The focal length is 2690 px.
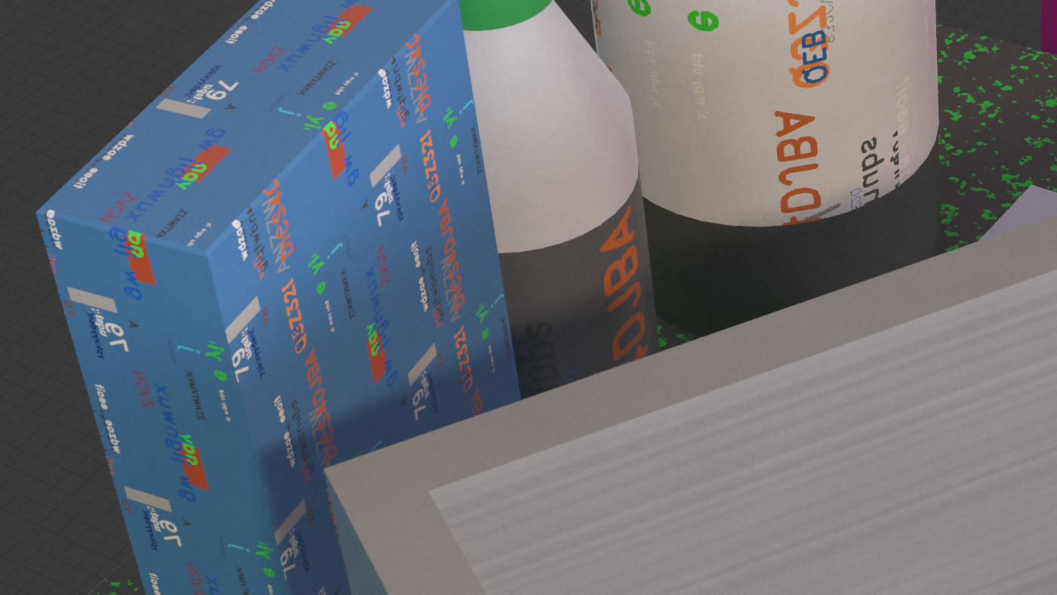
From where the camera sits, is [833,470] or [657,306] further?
[657,306]

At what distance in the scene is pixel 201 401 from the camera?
49.8 centimetres

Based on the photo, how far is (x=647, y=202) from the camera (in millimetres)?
701

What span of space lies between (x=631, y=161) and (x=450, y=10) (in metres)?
0.095

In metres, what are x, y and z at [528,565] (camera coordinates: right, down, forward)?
(0.000, 0.044, 0.444)

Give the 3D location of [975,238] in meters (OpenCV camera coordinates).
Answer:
(0.122, -0.016, 0.735)

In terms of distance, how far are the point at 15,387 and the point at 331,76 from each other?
5.791 feet

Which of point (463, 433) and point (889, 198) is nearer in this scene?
point (463, 433)

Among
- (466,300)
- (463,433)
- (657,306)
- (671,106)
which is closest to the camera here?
(463,433)

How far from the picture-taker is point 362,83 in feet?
1.664

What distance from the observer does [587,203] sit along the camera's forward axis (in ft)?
1.964

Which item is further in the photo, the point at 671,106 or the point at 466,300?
the point at 671,106

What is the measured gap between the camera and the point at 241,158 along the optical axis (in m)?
0.492

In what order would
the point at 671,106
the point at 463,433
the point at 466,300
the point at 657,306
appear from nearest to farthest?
1. the point at 463,433
2. the point at 466,300
3. the point at 671,106
4. the point at 657,306

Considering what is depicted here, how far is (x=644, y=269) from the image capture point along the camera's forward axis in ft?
2.062

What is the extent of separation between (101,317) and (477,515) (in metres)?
0.101

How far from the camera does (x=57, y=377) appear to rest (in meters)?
2.233

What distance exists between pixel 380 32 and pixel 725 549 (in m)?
0.129

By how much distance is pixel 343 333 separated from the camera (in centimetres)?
51.8

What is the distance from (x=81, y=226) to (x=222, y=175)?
27 mm

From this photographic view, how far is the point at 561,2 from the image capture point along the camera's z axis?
2.595 meters

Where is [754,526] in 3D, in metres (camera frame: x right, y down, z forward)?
(0.039, 0.039, 0.459)

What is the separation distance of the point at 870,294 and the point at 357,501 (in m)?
0.094
